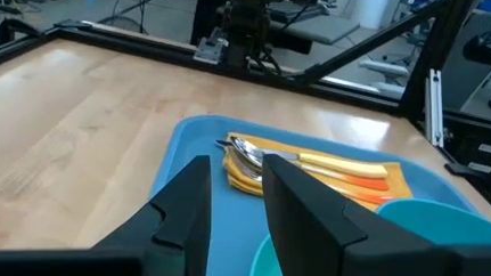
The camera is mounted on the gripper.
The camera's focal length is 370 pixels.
Give the distance from the end effector fingertips to the cream handle.

Approx. 0.399 m

Give the distance from the end effector fingertips to the tray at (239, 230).

Approx. 0.255 m

